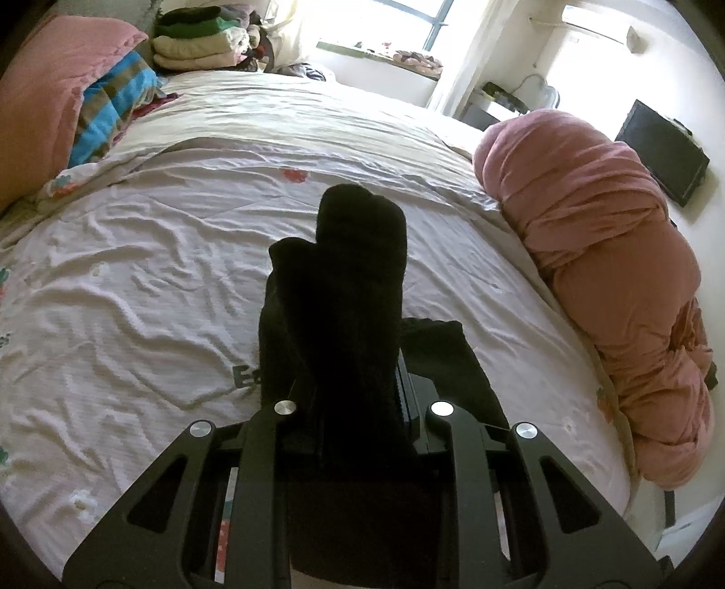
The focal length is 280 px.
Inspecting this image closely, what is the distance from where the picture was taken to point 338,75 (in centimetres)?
199.5

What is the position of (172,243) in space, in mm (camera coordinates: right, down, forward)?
(-238, -57, 289)

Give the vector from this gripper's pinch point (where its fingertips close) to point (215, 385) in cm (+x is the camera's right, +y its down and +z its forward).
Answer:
(-13.3, 5.3, 8.8)

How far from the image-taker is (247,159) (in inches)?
17.36

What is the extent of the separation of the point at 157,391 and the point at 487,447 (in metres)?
0.26

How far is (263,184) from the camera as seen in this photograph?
0.41 meters

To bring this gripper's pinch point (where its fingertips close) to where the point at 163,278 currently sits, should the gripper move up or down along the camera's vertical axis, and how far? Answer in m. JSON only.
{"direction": "up", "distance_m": 0.046}

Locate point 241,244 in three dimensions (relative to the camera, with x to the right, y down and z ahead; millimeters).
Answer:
(-151, -55, 326)

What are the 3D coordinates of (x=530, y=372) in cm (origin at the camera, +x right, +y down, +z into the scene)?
(24.4, 12.1, 33.7)

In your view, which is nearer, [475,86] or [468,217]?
[468,217]

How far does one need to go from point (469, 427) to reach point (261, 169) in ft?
1.59

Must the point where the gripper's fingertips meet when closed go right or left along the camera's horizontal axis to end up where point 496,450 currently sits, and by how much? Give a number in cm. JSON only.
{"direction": "right", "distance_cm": 3.9}

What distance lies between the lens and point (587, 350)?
0.39 m

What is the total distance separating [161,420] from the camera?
0.584 feet

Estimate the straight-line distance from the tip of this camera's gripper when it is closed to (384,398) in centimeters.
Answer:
4.7

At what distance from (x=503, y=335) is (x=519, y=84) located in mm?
3329

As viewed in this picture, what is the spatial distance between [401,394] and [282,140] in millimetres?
620

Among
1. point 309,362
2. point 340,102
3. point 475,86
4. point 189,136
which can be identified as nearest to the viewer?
point 309,362

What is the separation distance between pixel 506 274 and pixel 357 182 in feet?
1.06

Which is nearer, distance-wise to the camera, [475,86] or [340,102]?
[340,102]

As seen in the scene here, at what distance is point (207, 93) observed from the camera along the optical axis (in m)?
0.69

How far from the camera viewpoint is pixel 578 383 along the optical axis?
13.59 inches

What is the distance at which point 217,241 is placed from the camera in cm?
31.6

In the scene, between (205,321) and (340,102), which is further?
(340,102)

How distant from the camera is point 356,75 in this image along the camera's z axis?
6.683ft

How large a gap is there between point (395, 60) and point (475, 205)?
7.930ft

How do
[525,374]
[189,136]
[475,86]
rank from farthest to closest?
[475,86] > [189,136] > [525,374]
